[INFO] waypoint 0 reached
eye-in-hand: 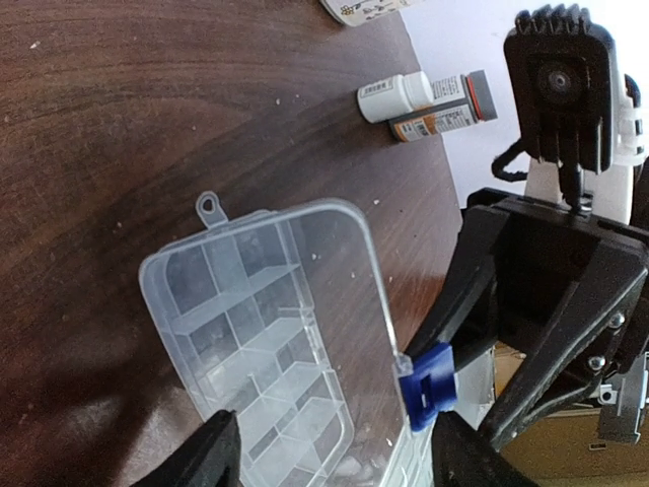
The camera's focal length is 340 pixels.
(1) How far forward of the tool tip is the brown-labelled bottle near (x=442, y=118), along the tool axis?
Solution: 26.1 centimeters.
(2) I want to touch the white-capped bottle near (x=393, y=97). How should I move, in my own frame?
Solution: 4.5 centimeters right, 9.7 centimeters up, 22.0 centimeters forward.
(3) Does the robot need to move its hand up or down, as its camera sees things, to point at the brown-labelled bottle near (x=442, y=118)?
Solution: Up.
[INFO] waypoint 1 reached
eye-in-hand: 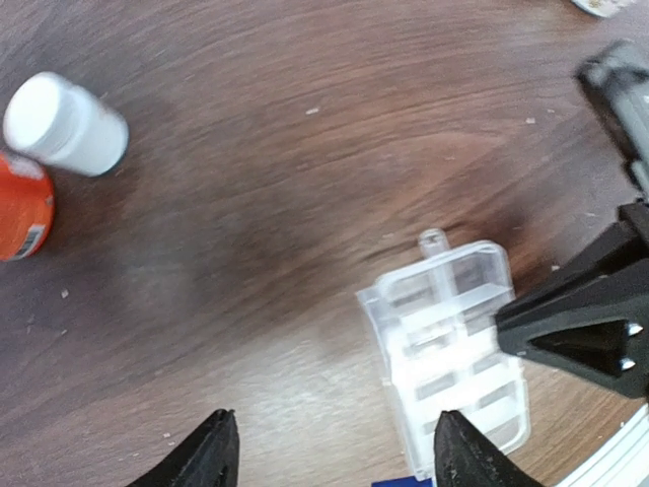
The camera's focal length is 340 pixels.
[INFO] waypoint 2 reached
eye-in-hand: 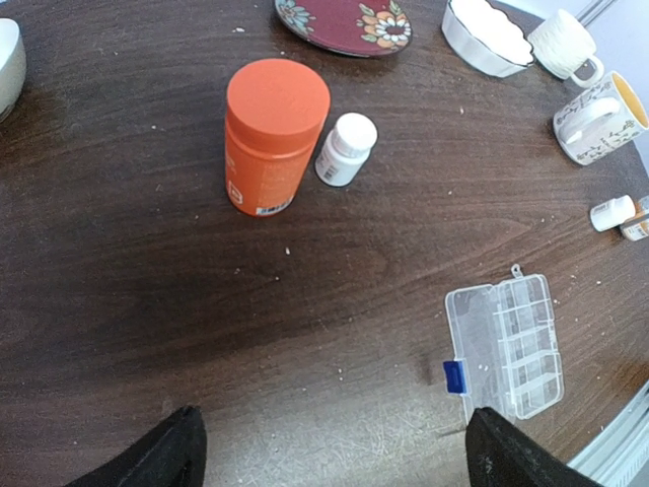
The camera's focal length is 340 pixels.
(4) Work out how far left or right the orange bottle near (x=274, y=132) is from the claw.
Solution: 2.9 centimeters left.
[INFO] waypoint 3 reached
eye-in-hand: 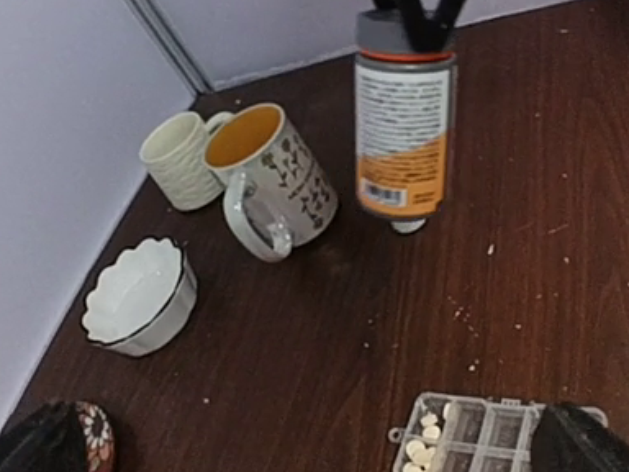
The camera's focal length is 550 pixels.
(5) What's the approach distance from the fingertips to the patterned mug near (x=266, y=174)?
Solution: 36.2 centimeters.
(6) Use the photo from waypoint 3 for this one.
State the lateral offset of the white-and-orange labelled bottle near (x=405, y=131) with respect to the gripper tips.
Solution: 4.6 centimeters right.
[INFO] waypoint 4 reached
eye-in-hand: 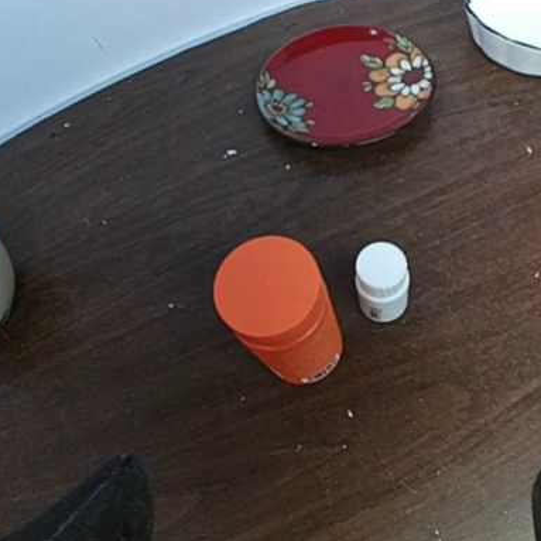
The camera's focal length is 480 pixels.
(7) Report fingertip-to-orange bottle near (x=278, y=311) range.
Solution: 12.4 centimeters.
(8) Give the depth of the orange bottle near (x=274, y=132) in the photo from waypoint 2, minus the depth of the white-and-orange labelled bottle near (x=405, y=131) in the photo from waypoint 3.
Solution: -11.8 centimeters.
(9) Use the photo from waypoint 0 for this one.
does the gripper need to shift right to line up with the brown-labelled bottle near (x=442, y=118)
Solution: Yes.
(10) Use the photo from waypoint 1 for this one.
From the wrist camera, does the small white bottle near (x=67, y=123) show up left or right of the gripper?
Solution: Left.
